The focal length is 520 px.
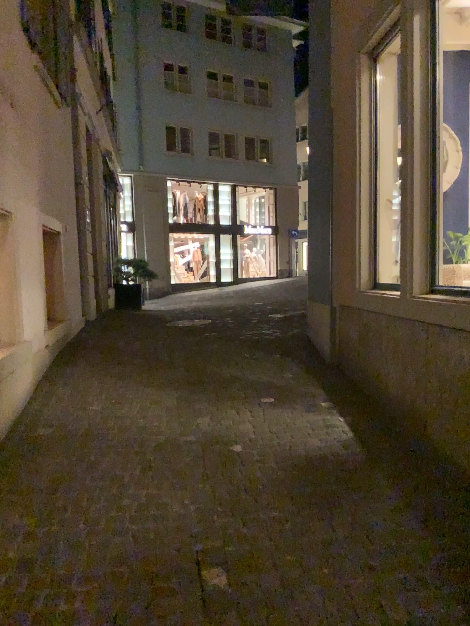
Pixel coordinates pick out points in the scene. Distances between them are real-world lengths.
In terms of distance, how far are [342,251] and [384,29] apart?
72.4 inches

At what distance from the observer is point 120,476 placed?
2.92m

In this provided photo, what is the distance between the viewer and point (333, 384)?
4.59 meters

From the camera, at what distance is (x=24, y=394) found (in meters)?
3.99

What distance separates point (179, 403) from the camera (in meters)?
4.19

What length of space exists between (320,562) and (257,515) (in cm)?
44

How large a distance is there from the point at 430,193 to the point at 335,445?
69.3 inches

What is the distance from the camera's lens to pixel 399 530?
2.37m

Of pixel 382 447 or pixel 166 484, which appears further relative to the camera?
pixel 382 447

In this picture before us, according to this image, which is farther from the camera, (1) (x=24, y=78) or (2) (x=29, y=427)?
(1) (x=24, y=78)

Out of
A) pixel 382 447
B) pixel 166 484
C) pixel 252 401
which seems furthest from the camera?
pixel 252 401

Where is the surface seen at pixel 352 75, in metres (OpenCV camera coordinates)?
(1.02, -1.99, 4.48)

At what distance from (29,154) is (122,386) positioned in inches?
84.7

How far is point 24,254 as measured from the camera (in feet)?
13.9

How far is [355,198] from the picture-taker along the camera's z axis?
461cm

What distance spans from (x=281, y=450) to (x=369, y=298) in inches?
57.6

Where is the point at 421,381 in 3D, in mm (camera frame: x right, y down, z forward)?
(1162, 469, 3227)

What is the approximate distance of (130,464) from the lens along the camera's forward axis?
307 centimetres

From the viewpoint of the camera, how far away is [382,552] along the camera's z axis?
87.7 inches

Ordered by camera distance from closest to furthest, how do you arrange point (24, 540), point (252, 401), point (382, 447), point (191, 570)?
point (191, 570), point (24, 540), point (382, 447), point (252, 401)

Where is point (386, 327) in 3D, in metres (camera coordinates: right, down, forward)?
(1.12, 0.16, 3.79)

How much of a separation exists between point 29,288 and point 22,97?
1551 millimetres

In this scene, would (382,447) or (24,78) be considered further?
(24,78)
